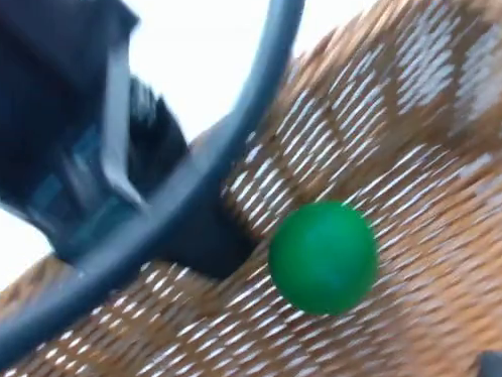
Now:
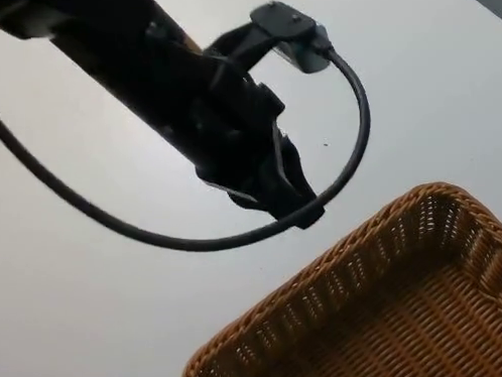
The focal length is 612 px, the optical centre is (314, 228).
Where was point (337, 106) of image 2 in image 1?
out of view
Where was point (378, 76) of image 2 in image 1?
out of view
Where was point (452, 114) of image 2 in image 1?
out of view
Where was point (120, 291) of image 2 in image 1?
out of view
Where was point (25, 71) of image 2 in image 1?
out of view
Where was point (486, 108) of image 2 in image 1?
out of view
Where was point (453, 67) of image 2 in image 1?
out of view
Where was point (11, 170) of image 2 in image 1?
out of view
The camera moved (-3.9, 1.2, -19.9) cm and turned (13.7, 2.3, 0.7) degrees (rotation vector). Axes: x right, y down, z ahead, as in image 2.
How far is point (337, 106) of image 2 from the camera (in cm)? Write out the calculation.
In image 1: out of view, so can't triangulate
Depth by eye ≈ 65.6 cm
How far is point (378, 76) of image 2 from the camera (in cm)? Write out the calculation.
In image 1: out of view, so can't triangulate
Depth by eye ≈ 67.2 cm
